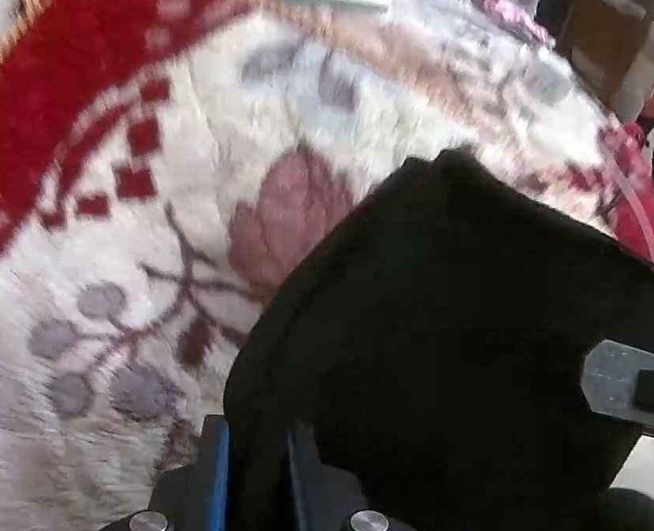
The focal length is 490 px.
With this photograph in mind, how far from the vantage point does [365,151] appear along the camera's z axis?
0.871ft

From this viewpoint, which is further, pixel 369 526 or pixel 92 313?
pixel 92 313

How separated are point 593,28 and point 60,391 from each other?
78.69 inches

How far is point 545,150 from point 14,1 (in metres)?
0.404

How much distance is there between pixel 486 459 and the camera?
130mm

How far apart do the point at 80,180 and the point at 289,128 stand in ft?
0.436

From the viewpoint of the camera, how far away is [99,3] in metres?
0.268

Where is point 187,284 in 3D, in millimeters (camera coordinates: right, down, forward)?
(-73, 10, 249)

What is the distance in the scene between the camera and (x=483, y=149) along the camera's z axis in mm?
270

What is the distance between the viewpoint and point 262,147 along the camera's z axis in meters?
0.269

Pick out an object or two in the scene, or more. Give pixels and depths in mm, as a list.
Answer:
- black pants [448, 339]: 133 mm

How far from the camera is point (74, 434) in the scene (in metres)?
0.162

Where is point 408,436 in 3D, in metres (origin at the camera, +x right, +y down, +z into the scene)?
(0.024, 0.048, 0.130)

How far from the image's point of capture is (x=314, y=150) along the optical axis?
0.267 meters

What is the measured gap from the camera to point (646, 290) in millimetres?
119

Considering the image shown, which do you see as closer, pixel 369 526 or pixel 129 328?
pixel 369 526

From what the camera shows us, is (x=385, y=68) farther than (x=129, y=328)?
Yes

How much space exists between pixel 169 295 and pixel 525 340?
6.91 inches
